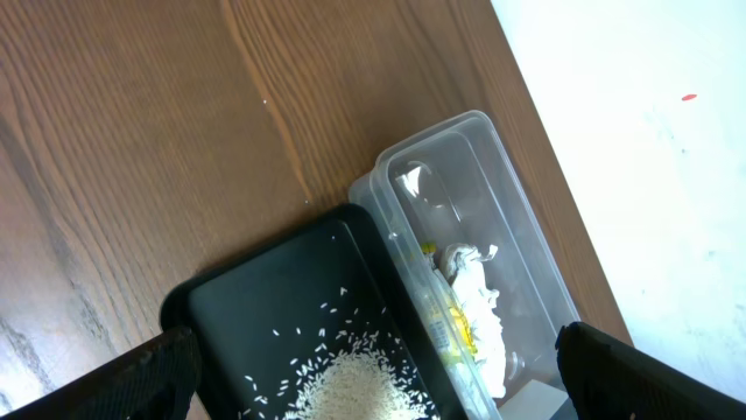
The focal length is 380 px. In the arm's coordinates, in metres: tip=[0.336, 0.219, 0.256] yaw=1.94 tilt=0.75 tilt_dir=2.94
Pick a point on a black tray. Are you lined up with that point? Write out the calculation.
Black tray: pixel (262, 295)
Spot straight below the gripper: (235, 290)
Gap right in the picture ≈ 0.023 m
Gap up in the picture ≈ -0.005 m
Picture right, in the arm's axes = (cos(yaw), sin(yaw)) = (cos(1.94), sin(1.94)) = (-0.361, 0.933)
Picture up, in the arm's axes = (-sin(yaw), cos(yaw)) = (-0.933, -0.361)
Move = gap right × picture right + gap up × picture up = 0.023 × (-0.361, 0.933) + (-0.005) × (-0.933, -0.361) = (-0.004, 0.023) m
New position = tip + move = (0.336, 0.219) + (-0.004, 0.023) = (0.332, 0.242) m
Distance to move = √((-0.004)² + 0.023²) = 0.023 m
Lined up (within 0.02 m)? 0.023 ≥ 0.02, so no
